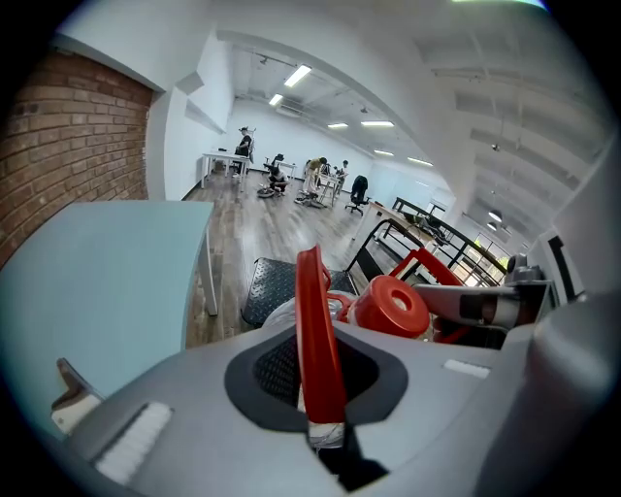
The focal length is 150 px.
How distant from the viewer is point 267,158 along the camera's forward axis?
5.519 metres

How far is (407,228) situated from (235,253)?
204.6cm

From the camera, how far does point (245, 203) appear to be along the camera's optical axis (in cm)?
252.7

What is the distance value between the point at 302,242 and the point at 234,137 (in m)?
5.887

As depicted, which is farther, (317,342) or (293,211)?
(293,211)

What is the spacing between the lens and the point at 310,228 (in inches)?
94.92

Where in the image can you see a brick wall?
(69, 147)

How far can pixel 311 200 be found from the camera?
3532 mm

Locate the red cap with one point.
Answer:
(392, 305)

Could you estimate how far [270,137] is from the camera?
5116mm

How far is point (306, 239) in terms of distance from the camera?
2064 mm

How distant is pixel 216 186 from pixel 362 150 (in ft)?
21.399

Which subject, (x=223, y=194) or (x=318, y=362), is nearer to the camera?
(x=318, y=362)

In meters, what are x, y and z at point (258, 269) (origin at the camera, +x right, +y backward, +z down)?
(-0.402, -1.089, 0.156)

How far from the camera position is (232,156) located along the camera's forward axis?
8.599 feet

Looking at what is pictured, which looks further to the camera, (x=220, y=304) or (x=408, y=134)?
(x=408, y=134)

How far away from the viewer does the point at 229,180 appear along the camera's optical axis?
363.4 centimetres

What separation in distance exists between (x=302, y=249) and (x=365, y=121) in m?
4.881

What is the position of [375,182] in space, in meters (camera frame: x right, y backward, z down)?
(3.107, -6.384, -3.258)
